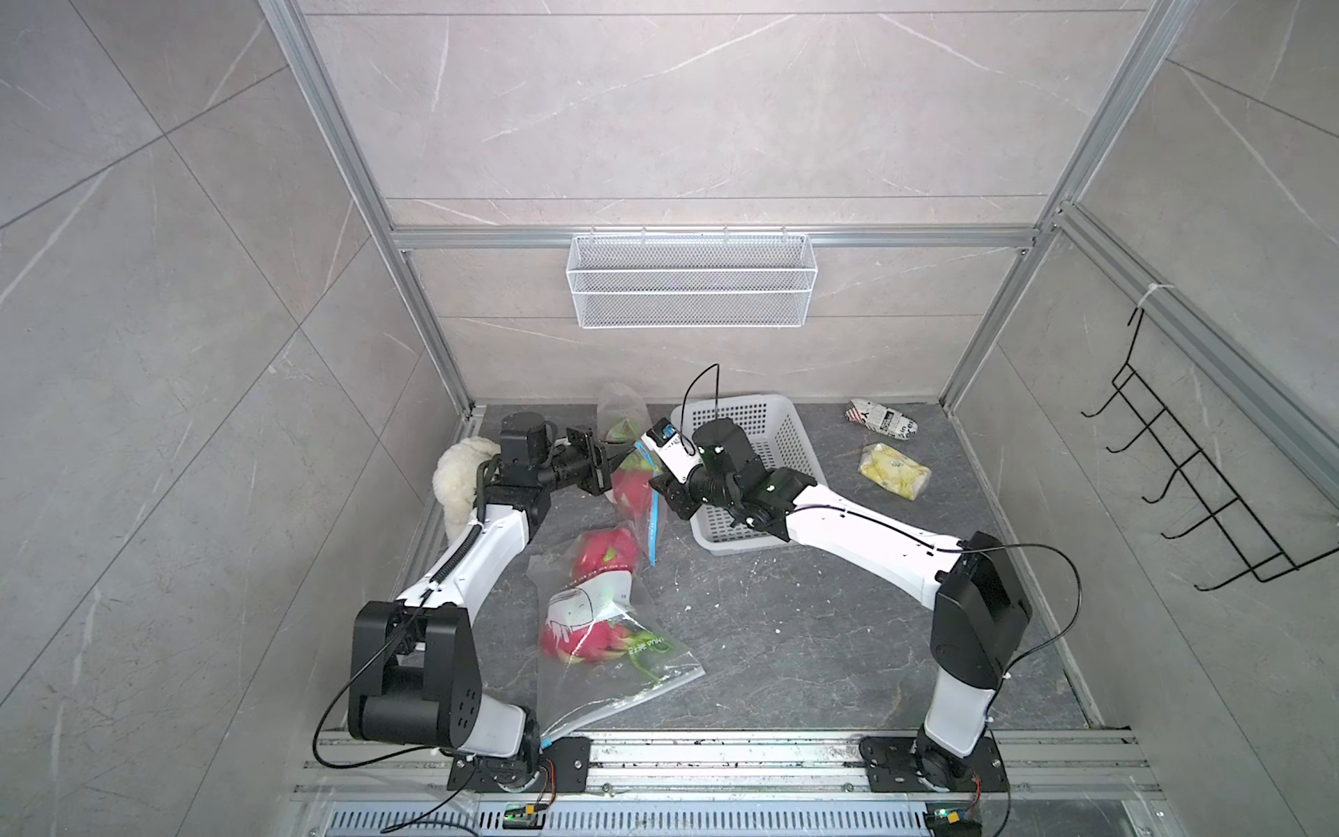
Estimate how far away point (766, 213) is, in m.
0.919
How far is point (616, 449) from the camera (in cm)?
77.3
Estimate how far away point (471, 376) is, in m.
1.221
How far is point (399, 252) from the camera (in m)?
0.942
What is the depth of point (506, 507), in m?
0.615
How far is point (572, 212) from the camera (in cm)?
91.4
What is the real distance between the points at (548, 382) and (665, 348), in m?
0.304
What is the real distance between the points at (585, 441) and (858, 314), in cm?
67.7
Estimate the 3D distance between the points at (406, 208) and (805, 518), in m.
0.877
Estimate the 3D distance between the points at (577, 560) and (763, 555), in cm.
34.9
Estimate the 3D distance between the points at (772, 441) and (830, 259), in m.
0.392
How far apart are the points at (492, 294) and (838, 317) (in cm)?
72.8
